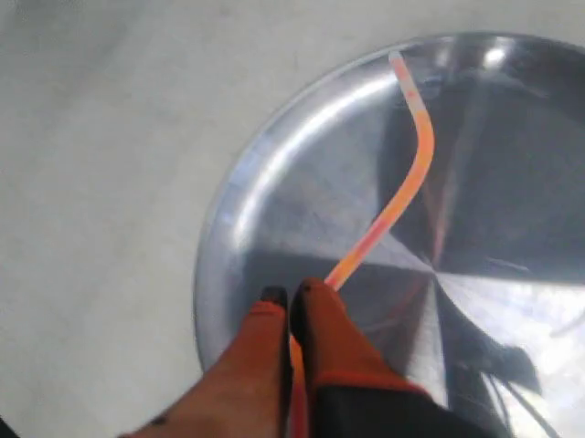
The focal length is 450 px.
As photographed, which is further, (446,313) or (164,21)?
(164,21)

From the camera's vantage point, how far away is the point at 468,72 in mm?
254

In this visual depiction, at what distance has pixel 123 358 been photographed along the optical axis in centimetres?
28.2

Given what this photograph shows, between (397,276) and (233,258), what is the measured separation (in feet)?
0.312

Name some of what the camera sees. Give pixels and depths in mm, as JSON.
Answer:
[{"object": "round steel plate", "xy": [275, 182], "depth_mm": 274}, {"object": "thin flexible stick", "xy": [416, 174], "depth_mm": 253}]

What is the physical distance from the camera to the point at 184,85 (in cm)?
32.8

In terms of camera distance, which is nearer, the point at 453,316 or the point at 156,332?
the point at 453,316

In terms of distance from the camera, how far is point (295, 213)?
0.267 metres

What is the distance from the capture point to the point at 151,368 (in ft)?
0.900

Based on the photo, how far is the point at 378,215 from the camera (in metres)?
0.253

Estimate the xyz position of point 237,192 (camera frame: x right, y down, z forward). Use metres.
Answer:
(-0.033, -0.004, 0.275)

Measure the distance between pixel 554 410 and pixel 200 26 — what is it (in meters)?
0.321

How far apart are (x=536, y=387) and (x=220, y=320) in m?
0.160

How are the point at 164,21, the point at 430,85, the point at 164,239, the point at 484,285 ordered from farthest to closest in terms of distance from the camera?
the point at 164,21 > the point at 164,239 > the point at 430,85 > the point at 484,285

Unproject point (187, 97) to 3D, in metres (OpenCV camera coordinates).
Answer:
(-0.074, -0.074, 0.324)

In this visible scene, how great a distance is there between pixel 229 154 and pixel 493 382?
198mm

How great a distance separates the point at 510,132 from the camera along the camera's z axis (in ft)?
0.795

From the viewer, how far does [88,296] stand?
0.304 m
